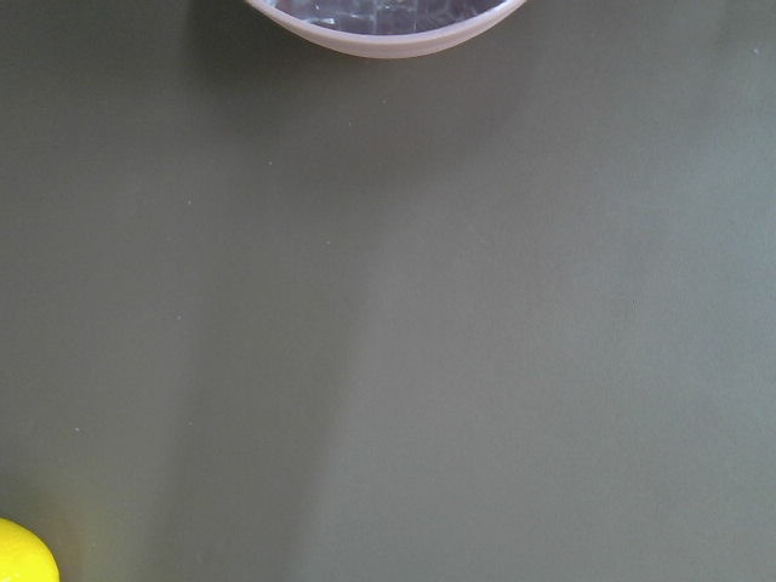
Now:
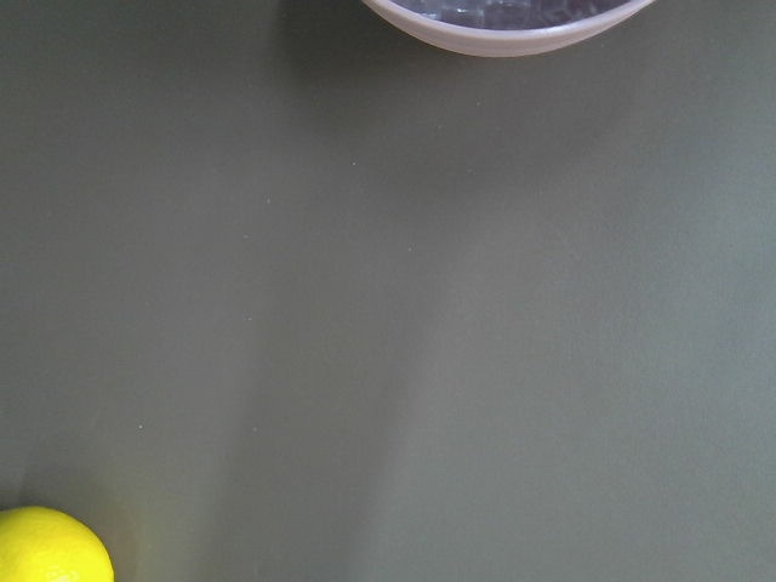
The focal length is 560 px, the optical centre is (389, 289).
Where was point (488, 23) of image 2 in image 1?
[380, 27]
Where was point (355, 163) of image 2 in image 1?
[271, 162]
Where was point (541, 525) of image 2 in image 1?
[465, 491]
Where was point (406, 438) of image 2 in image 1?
[336, 420]
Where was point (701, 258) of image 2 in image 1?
[593, 236]
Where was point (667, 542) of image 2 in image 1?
[579, 497]
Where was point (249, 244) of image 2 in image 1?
[172, 245]
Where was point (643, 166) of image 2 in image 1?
[537, 154]
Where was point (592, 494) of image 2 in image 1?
[509, 458]
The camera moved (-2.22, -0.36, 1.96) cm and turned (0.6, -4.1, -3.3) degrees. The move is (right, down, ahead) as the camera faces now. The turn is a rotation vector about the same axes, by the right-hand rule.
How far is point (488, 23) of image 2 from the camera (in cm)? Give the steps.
Same point in image 1: (380, 27)
Lens distortion: small
Without the rotation = (380, 27) rotated by (-0.6, 4.1, 3.3) degrees = (435, 35)
Disparity in x = 435 − 488 = -53 px
Pixels from centre = 435 − 389 = 46 px
Depth = (focal length × move right − pixels from centre × move ahead) / disparity = (560 × (-2.22) − 46 × 1.96) / (-53) = (-1243.2 − 90.16) / (-53) = -1333.36 / (-53) = 25.2 cm
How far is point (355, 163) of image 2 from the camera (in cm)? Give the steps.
Same point in image 1: (271, 162)
Lens distortion: small
Without the rotation = (271, 162) rotated by (-0.6, 4.1, 3.3) degrees = (320, 164)
Disparity in x = 320 − 355 = -35 px
Pixels from centre = 320 − 389 = -69 px
Depth = (focal length × move right − pixels from centre × move ahead) / disparity = (560 × (-2.22) − (-69) × 1.96) / (-35) = (-1243.2 − (-135.24)) / (-35) = -1107.96 / (-35) = 31.7 cm
